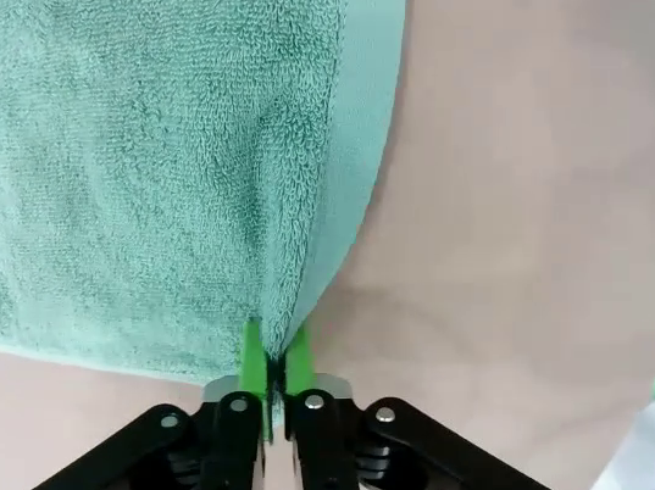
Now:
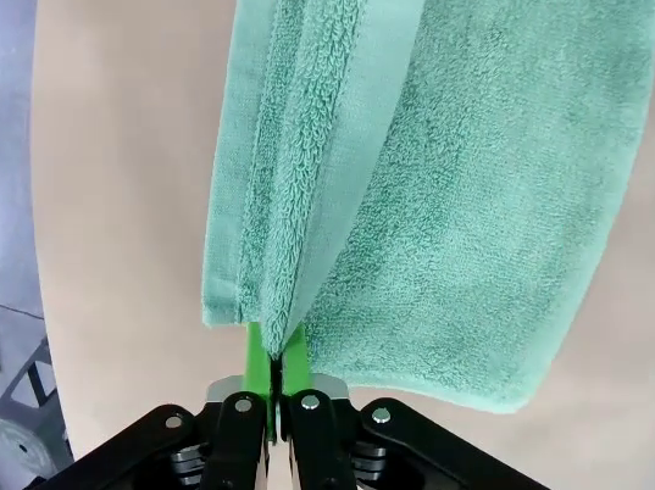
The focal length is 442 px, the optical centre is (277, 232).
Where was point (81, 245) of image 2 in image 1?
out of view
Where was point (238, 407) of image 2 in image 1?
on the gripper
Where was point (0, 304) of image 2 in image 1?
out of view
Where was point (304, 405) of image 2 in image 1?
on the gripper
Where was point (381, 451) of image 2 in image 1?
on the gripper
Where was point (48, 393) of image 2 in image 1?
hidden
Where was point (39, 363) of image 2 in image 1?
out of view
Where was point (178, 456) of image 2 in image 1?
on the gripper
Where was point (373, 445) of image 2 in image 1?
on the gripper
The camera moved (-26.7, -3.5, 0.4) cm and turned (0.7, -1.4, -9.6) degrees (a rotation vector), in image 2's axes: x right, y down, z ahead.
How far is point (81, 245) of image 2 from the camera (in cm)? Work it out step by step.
Same point in image 1: out of view, so can't triangulate
Estimated depth ≈ 21.2 cm
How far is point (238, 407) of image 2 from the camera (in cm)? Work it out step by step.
Same point in image 1: it moves with the camera, so can't triangulate
Estimated depth ≈ 10.3 cm
